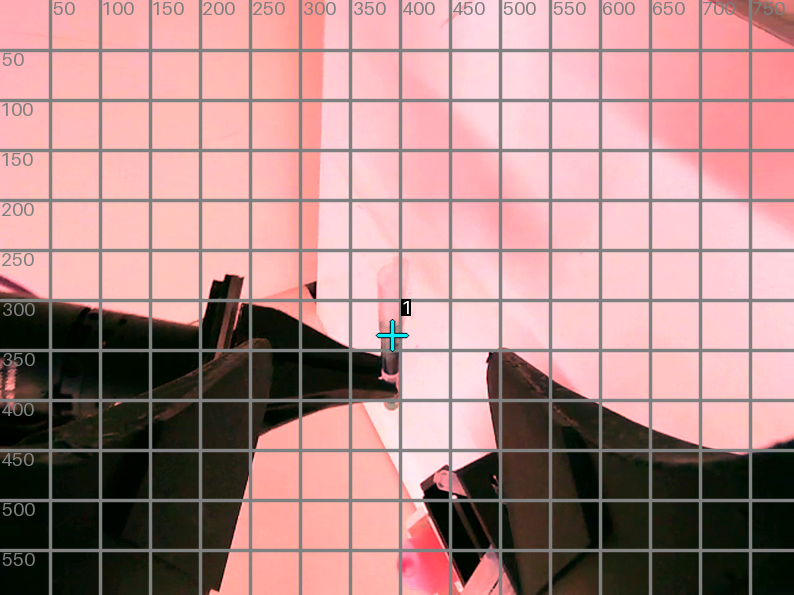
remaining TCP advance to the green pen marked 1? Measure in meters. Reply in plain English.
The green pen marked 1 lies ahead of the gripper tips, along the gripper axis, by 0.040 m.
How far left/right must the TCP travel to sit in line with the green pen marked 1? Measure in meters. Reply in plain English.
Laterally, the green pen marked 1 lies away from the gripper tips by 0.004 m to the right.
